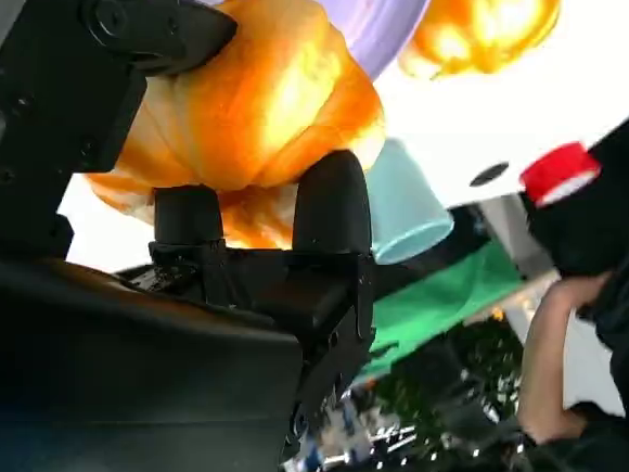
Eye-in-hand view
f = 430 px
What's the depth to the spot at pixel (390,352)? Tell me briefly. That's 119.6 centimetres.
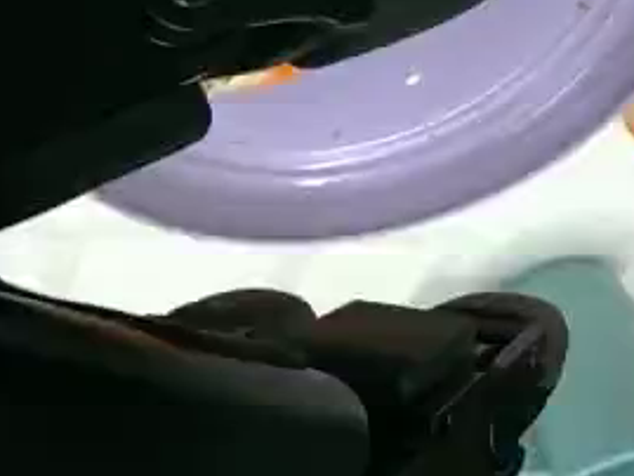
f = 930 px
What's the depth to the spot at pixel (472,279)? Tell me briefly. That's 40.8 centimetres.
